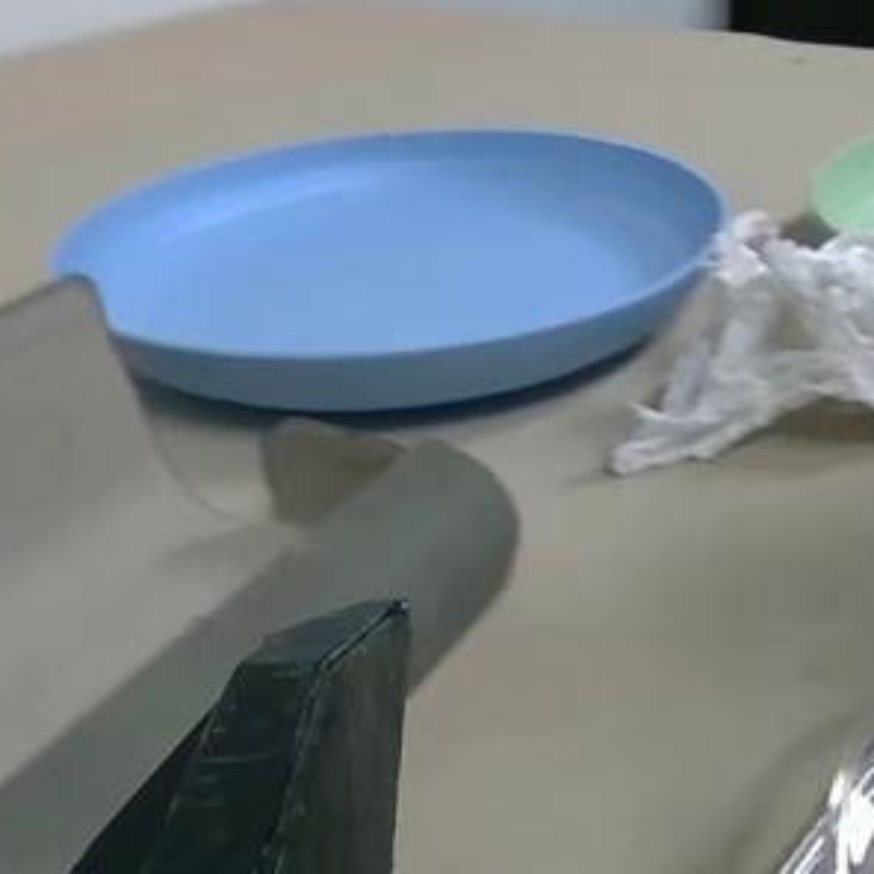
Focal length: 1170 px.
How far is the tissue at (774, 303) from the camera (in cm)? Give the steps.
Actual span ~ 4.6 cm
Edges: (766, 218), (786, 412)
Span in pixels = sqrt((786 - 766)**2 + (412 - 218)**2) = 195 px
Distance = focal length * actual span / span in pixels = 1170 * 4.6 / 195 = 27.6 cm
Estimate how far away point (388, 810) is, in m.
0.093
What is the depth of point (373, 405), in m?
0.283
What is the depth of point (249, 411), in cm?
28.9
